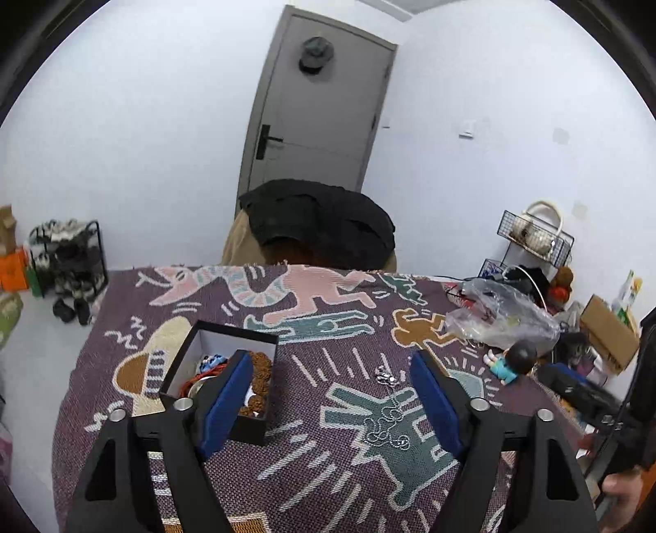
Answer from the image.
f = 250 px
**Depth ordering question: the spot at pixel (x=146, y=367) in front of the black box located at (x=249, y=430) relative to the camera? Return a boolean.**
False

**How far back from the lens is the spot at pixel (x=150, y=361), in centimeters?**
25.3

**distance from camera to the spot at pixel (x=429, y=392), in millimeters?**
90

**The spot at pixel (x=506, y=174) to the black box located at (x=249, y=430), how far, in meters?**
1.143

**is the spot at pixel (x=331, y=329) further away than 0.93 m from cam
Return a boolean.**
False

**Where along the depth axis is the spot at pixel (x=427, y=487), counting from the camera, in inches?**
7.5

